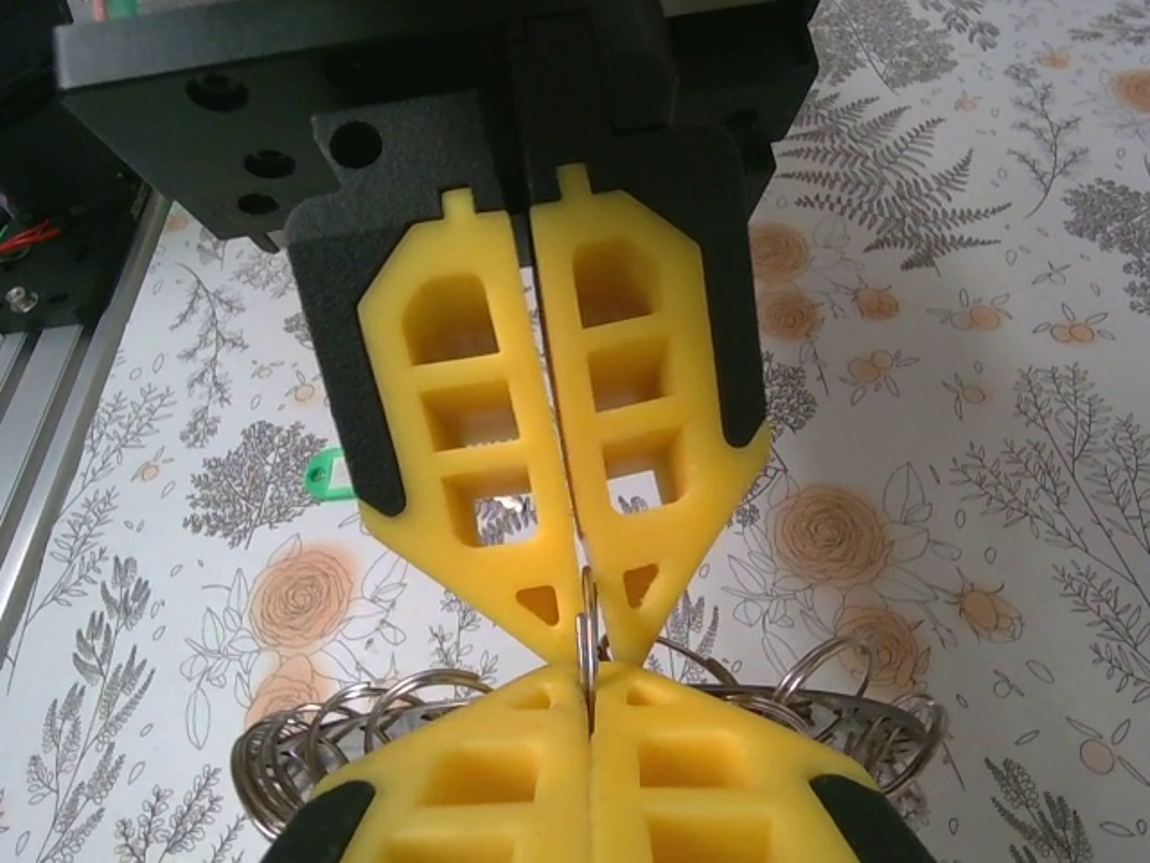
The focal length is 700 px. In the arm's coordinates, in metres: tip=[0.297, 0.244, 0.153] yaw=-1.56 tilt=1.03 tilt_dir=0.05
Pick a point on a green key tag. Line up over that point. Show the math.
Green key tag: pixel (326, 477)
Going straight down, the gripper lands at: (620, 812)
Offset right in the image: about -0.114 m
Offset up in the image: about 0.124 m
Image right, in the arm's axes = (cos(yaw), sin(yaw)) = (cos(-1.56), sin(-1.56)) = (0.011, -1.000)
Image up, in the arm's axes = (-sin(yaw), cos(yaw)) = (1.000, 0.011)
Move = offset right * image right + offset up * image up = -0.114 * (0.011, -1.000) + 0.124 * (1.000, 0.011) = (0.123, 0.115) m
Target = tip + move = (0.297, 0.244) + (0.123, 0.115) = (0.420, 0.359) m
Distance to move = sqrt(0.123^2 + 0.115^2) = 0.168 m
Already lined up (within 0.02 m)? 0.168 >= 0.02, so no
